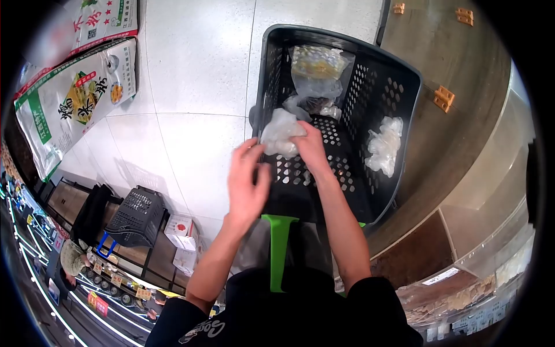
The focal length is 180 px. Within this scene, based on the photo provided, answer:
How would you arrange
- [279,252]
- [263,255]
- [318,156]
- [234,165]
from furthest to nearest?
[263,255]
[279,252]
[318,156]
[234,165]

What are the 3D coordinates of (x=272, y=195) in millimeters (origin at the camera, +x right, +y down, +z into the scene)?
(11, 35, 511)

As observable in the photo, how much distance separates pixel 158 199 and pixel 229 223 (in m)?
1.60

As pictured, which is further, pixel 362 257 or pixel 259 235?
pixel 259 235

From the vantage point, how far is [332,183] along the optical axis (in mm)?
355

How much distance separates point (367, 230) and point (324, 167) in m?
0.30

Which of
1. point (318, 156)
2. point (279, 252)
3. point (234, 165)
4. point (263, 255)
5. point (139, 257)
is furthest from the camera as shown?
point (139, 257)

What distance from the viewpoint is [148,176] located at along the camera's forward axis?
1.38m

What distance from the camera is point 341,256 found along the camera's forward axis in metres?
0.33

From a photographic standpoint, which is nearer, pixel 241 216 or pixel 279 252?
pixel 241 216

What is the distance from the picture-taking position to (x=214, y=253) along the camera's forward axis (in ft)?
1.03

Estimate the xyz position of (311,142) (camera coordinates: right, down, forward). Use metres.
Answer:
(0.091, -0.087, 0.366)

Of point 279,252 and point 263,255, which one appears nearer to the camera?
point 279,252

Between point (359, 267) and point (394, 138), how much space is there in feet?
1.05

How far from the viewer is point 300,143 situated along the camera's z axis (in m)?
0.38

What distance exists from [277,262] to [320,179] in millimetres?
223

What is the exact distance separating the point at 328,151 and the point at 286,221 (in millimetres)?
343

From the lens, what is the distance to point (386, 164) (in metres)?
0.39

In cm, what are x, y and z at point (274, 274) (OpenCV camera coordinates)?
(1.5, 22.1, 38.8)

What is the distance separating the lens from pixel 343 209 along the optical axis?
0.35m

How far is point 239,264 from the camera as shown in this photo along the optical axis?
476 mm

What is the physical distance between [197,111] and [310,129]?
79.6 cm

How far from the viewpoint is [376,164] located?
39.8 cm
